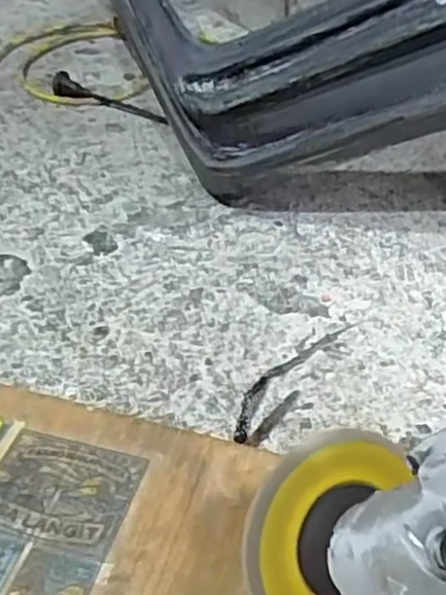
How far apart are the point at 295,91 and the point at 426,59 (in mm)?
134

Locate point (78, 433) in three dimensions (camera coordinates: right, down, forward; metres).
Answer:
(-0.078, 0.076, 0.390)

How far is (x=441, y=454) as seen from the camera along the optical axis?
0.815ft

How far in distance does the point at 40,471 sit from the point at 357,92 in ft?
1.692

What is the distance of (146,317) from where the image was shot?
0.746 meters

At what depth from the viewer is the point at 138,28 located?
884 mm

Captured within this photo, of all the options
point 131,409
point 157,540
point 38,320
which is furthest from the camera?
point 38,320

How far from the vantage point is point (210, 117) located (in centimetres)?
81.1

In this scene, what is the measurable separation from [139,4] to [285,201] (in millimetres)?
275

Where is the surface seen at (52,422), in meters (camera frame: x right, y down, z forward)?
(-0.093, 0.071, 0.396)

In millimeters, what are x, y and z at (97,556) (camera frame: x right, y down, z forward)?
(-60, 125, 333)

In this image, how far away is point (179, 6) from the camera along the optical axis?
1.377 metres

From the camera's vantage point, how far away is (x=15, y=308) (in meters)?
0.755

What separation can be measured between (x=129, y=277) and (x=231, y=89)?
8.88 inches

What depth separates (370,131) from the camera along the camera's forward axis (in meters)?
0.720

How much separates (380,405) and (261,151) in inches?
11.99

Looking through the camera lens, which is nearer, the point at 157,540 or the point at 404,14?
the point at 157,540

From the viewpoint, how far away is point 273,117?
0.775 metres

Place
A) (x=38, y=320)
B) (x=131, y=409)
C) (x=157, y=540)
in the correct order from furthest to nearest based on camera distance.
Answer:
(x=38, y=320)
(x=131, y=409)
(x=157, y=540)

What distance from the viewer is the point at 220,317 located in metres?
0.744

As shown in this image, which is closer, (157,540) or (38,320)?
(157,540)

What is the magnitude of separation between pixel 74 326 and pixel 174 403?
146 millimetres

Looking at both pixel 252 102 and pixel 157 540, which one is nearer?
pixel 157 540
